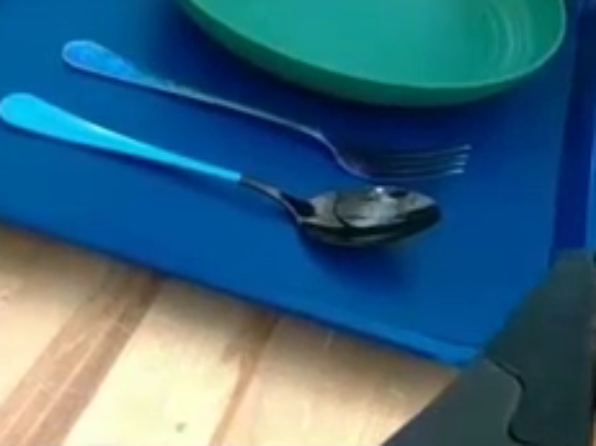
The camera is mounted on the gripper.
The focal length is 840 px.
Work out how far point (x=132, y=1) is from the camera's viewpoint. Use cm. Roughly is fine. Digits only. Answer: 48
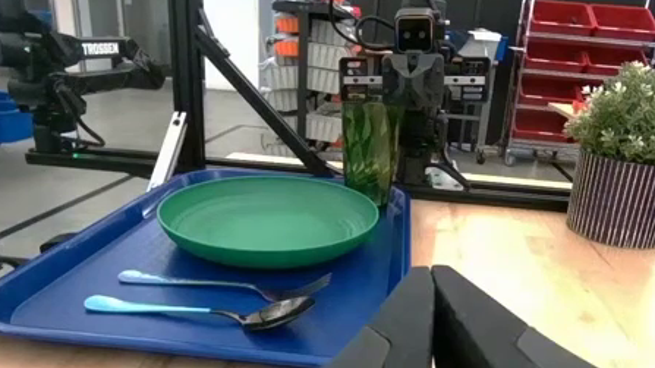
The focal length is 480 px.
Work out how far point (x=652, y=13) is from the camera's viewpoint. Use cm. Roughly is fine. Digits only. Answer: 385
